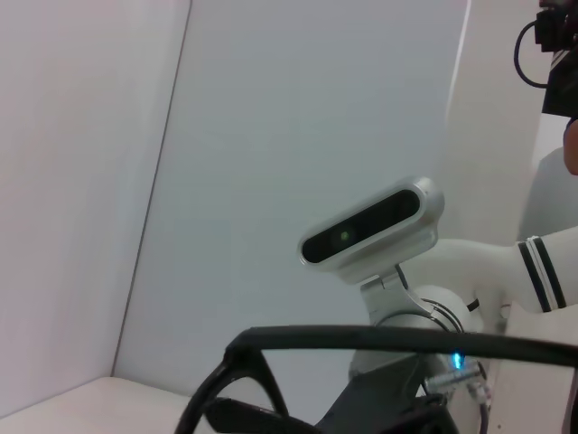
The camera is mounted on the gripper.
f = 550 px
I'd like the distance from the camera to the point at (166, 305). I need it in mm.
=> Roughly 789 mm.
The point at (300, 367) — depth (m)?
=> Estimated at 0.750 m.
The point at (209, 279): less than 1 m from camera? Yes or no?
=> yes
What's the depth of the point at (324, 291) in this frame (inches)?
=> 29.4 in from the camera.
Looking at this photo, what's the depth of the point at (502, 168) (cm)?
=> About 184.3 cm.
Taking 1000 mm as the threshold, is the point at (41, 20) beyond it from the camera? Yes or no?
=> no
